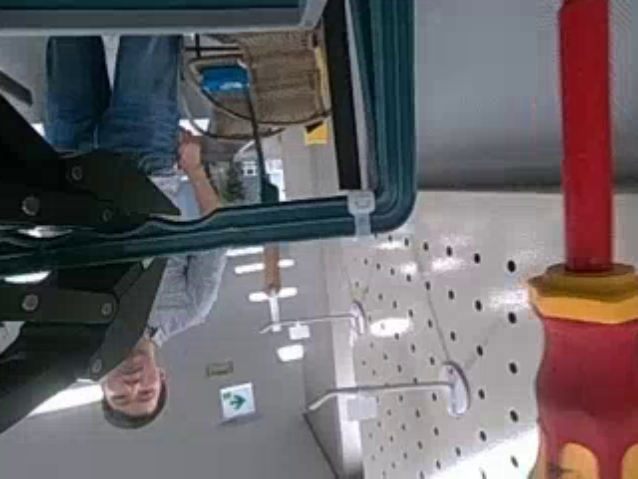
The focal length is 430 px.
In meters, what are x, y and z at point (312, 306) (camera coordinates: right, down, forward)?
(-0.043, 0.473, 3.066)

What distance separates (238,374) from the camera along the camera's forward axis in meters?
3.499

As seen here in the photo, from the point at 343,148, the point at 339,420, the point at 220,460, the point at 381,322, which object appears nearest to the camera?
the point at 381,322

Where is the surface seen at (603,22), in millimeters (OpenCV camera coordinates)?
(55, -42, 79)

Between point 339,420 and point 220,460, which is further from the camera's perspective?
point 220,460

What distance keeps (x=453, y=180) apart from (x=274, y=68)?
1.810m

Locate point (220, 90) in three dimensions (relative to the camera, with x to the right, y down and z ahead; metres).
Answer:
(-0.496, -0.756, 2.252)

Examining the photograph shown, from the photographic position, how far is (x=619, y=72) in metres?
0.183

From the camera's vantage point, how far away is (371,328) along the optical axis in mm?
429

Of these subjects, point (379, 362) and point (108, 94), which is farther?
point (108, 94)

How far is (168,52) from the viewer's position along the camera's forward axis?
1283mm

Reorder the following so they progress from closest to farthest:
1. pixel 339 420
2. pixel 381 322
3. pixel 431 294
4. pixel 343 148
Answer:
pixel 431 294 → pixel 381 322 → pixel 343 148 → pixel 339 420

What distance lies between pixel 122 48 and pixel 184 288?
0.739 m

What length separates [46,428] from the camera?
3163mm

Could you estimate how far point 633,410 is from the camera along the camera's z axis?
3.19 inches

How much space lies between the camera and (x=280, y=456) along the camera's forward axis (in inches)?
121.97

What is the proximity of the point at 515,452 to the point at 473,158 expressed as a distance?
186 millimetres

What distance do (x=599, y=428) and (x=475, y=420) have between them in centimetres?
21.2

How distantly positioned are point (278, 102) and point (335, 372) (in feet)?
4.746

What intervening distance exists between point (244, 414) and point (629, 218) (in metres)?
3.537

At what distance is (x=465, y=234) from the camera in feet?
0.849

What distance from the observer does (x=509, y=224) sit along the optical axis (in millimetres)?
221

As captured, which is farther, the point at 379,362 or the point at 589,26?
the point at 379,362
